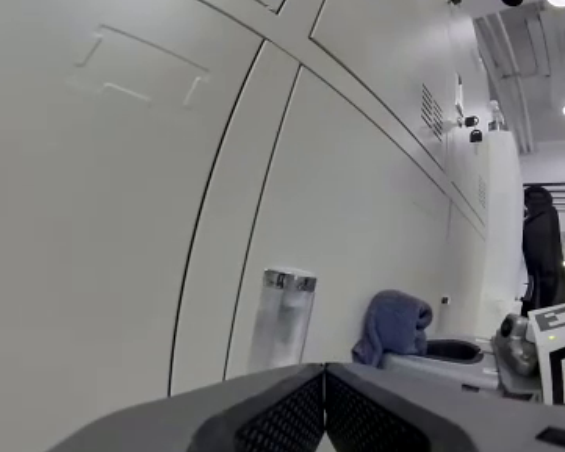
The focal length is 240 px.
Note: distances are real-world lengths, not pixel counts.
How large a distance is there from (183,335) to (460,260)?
42.0cm

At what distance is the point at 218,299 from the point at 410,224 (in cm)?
21.0

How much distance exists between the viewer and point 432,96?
28.1cm

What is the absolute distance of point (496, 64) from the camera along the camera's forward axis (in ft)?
9.088

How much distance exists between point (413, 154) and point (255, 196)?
0.205 m

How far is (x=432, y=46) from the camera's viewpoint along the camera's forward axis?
301 mm

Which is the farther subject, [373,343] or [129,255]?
[373,343]

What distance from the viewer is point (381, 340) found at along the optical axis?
0.589 feet

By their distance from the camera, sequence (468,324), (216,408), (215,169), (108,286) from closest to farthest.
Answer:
(216,408) < (108,286) < (215,169) < (468,324)

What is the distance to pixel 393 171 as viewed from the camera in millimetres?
217

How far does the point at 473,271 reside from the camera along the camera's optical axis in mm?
385

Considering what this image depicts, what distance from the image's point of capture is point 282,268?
150 mm

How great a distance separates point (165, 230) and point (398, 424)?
125mm

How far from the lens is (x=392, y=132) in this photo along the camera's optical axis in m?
0.218

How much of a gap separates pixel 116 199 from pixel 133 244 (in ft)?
0.074

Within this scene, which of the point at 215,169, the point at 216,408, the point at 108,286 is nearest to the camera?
the point at 216,408

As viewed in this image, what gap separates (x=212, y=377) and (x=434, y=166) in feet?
1.094

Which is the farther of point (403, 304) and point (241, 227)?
point (403, 304)

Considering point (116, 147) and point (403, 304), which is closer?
point (116, 147)

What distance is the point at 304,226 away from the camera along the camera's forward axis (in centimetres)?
15.9

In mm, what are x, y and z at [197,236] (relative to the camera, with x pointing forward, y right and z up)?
(123, -44, -5)

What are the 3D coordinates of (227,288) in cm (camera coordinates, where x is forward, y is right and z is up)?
(13.1, -3.1, -3.5)

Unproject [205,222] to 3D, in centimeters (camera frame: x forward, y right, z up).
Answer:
(12.6, -4.1, 0.2)
